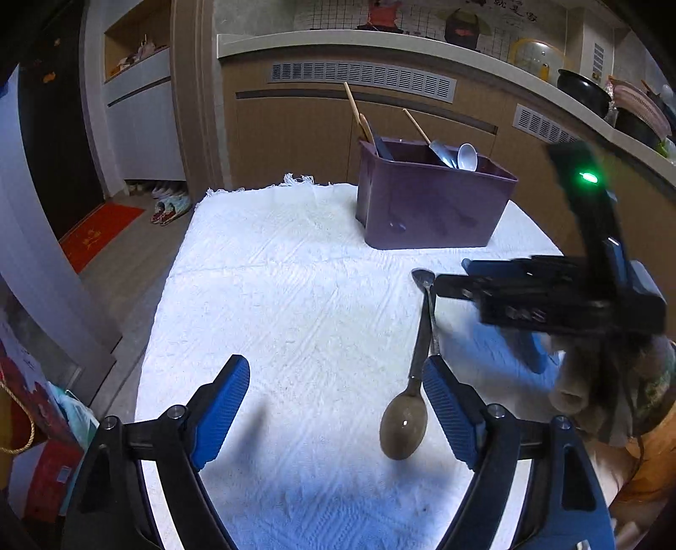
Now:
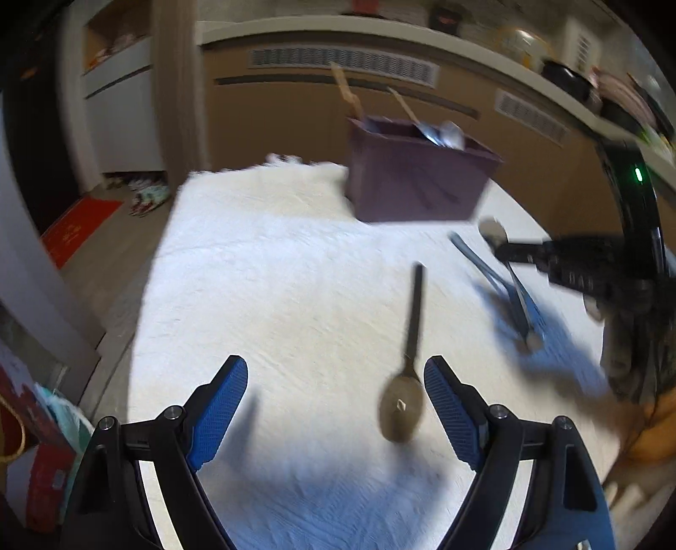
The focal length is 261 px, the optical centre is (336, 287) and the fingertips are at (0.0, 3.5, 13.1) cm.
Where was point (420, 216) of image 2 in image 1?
[433, 242]
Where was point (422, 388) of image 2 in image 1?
[425, 405]
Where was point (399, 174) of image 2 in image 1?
[410, 198]
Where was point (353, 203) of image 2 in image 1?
[364, 226]
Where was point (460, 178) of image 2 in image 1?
[477, 201]
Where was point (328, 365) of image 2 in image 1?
[326, 394]
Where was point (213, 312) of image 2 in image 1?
[220, 335]
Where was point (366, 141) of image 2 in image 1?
[377, 164]
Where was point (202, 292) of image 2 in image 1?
[209, 316]
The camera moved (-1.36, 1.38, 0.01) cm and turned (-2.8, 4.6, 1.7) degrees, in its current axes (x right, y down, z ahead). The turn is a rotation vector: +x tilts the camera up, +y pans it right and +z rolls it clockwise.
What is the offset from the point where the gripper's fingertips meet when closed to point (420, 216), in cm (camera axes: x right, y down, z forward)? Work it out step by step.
Match in image 1: (433, 242)
Lens distortion: small
Without the rotation = (433, 242) rotated by (2.8, -4.6, -1.7) degrees = (409, 228)
Disparity in y = 228 - 216 = 12 px
Pixels from centre = 228 - 287 = -59 px
Depth = (focal length * move down - pixels from centre * move ahead) / disparity = (261 * 1.38 - (-59) * 0.01) / 12 = (360.18 - (-0.59)) / 12 = 360.77 / 12 = 30.1 cm
Right of the camera ~ 10.3 cm
Down from the camera ~ -8.8 cm
Offset = (right, down, depth) - fingertips = (10.3, -8.8, 30.1) - (0.0, 3.5, 13.1) = (10.3, -12.3, 17.0) cm
Would the fingertips close on that exact spot? no
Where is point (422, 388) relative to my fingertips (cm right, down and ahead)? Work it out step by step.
Match in image 1: (425, 405)
Lens distortion: too large to triangulate
Depth by eye ~ 16.8 cm
Right of the camera ~ 6.1 cm
Down from the camera ~ 7.1 cm
Offset = (right, down, depth) - fingertips = (6.1, 7.1, 16.8) - (0.0, 3.5, 13.1) = (6.1, 3.6, 3.7) cm
Would the fingertips close on that exact spot? no
